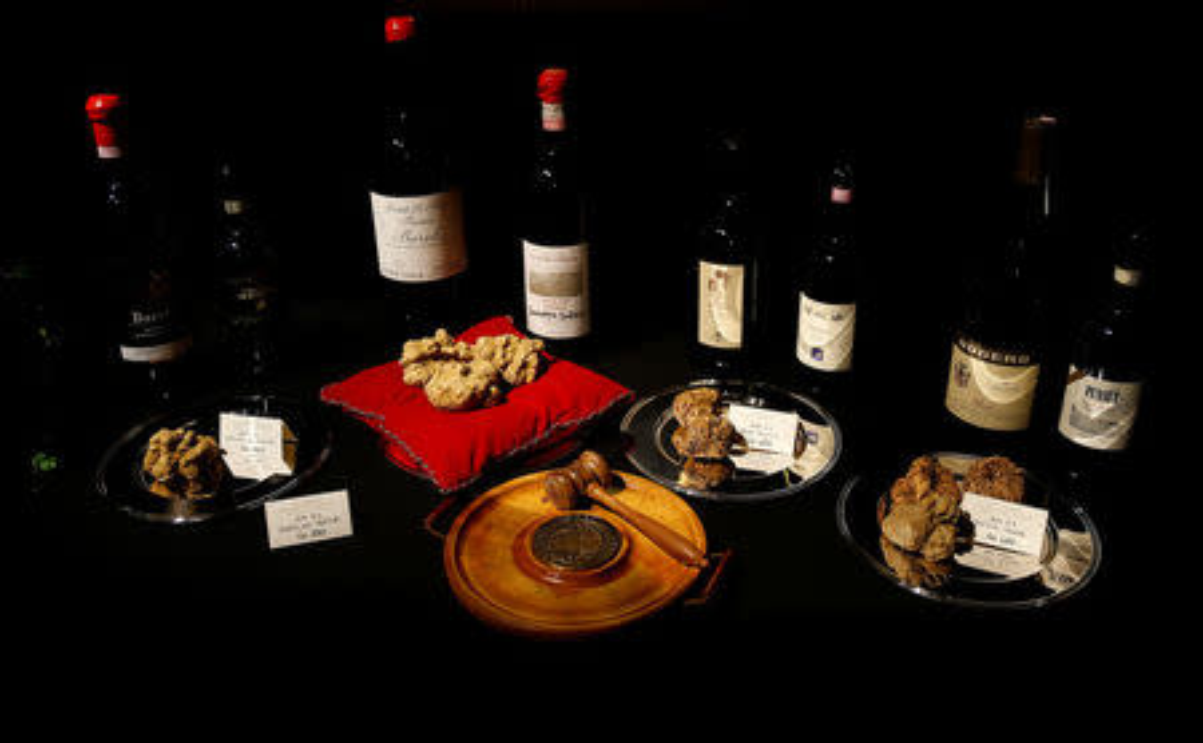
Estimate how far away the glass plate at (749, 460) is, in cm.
107.8
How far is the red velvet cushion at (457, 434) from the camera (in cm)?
106.5
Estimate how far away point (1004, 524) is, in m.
0.90
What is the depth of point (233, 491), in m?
1.06
